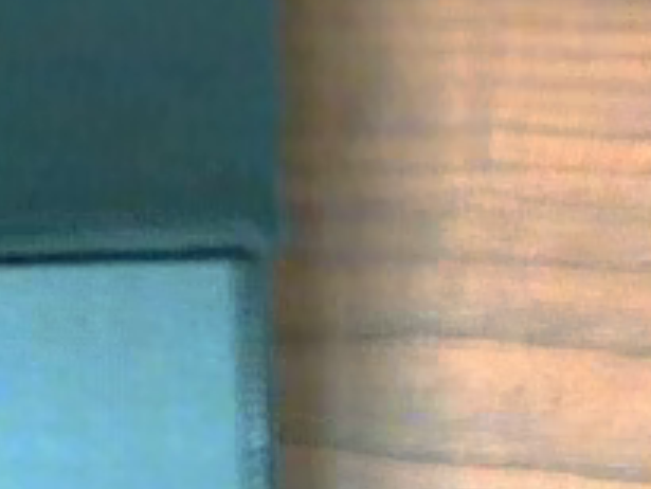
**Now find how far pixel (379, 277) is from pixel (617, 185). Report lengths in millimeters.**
46

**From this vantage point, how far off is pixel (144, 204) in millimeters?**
115

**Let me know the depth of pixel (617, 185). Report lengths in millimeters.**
193

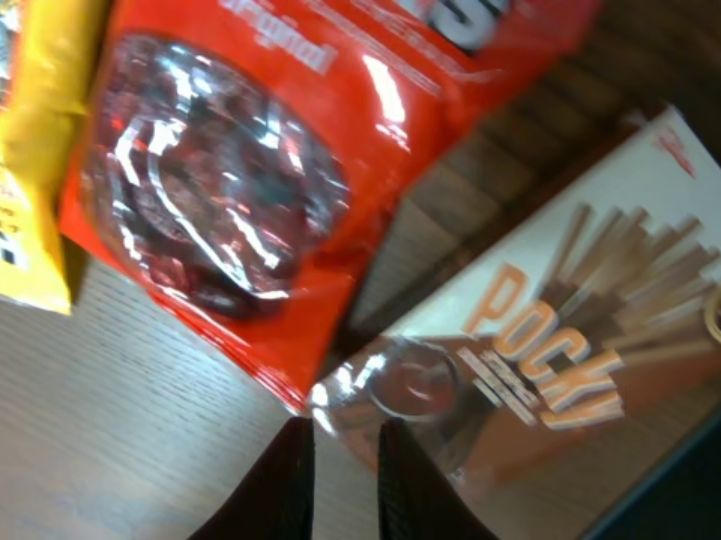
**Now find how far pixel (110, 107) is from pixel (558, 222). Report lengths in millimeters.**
131

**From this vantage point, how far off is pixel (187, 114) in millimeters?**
130

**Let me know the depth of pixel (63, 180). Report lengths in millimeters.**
159

